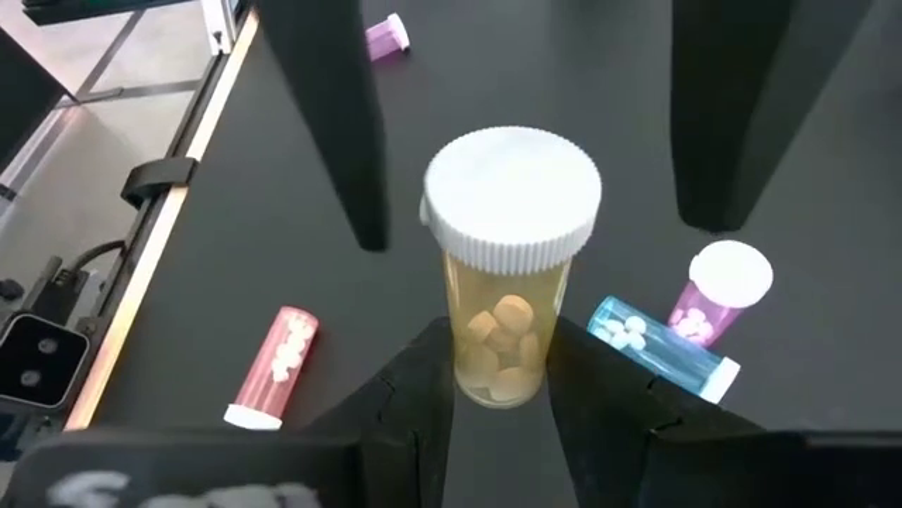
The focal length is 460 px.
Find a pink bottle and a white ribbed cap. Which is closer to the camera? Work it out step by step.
Pink bottle: pixel (255, 411), depth ≈ 22.2 cm
White ribbed cap: pixel (512, 196), depth ≈ 7.1 cm
Compare the depths: 7.1 < 22.2
Closer: white ribbed cap
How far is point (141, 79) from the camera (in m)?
2.042
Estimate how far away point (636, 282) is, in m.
0.241
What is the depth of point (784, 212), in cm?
24.8
